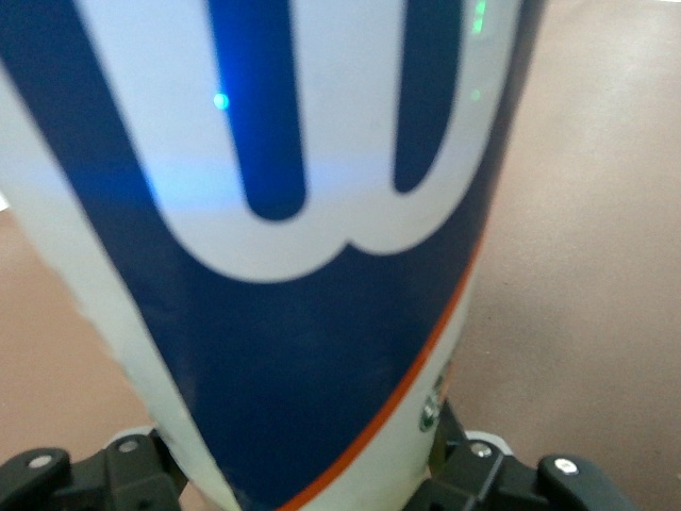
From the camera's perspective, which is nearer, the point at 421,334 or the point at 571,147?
the point at 421,334

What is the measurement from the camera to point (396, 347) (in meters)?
0.078

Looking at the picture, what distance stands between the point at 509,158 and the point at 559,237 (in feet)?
0.396

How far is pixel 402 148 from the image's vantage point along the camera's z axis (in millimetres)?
63

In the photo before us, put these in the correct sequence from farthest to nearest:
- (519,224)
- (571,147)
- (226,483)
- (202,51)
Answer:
1. (571,147)
2. (519,224)
3. (226,483)
4. (202,51)

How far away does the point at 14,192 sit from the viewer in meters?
0.056

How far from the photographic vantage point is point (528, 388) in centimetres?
20.4

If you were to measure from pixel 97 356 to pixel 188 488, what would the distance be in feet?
0.329

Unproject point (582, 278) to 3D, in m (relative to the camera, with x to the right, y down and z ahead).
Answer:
(0.152, 0.012, 0.261)

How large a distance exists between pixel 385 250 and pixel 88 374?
22.1 centimetres

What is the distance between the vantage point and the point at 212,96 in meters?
0.064

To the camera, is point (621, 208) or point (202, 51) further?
point (621, 208)

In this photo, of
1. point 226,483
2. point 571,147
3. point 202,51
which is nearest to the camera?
point 202,51

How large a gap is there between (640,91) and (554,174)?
25.7cm

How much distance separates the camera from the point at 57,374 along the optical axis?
223mm

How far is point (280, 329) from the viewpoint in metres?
0.068

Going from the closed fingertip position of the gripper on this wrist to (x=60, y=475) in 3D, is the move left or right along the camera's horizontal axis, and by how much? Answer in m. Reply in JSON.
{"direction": "left", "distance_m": 0.059}

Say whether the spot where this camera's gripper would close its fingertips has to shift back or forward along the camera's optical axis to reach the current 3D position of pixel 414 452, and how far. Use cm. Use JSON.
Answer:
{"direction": "back", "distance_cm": 5.9}

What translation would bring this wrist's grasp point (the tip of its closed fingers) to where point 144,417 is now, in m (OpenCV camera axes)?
(-0.088, 0.016, 0.038)

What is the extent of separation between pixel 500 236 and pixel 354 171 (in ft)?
0.848

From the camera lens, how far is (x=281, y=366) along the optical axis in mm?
70

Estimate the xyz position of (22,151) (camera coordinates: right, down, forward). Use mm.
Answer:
(-50, -17, 63)

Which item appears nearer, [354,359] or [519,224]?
[354,359]

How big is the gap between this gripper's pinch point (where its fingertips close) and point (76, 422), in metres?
0.128

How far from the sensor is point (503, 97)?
7.3cm

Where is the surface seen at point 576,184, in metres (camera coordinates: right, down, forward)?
(0.195, -0.063, 0.344)
